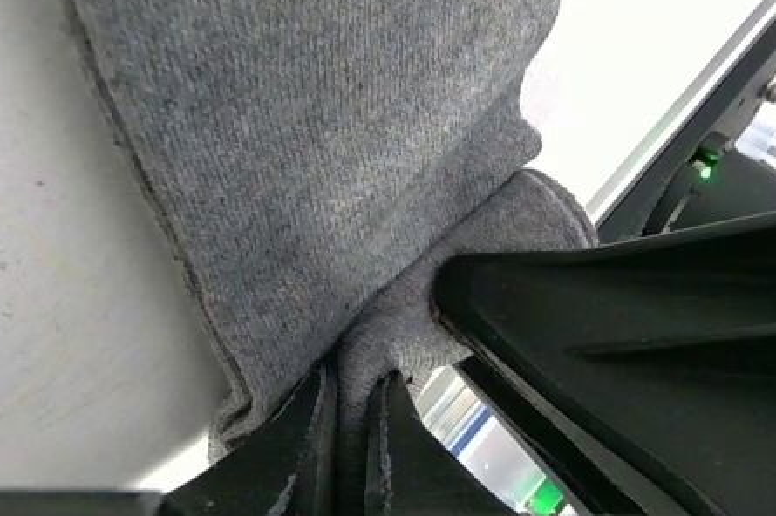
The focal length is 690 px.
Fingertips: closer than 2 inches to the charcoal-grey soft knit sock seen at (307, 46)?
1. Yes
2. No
2
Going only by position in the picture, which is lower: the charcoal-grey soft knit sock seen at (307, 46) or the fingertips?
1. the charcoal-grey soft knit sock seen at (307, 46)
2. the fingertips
2
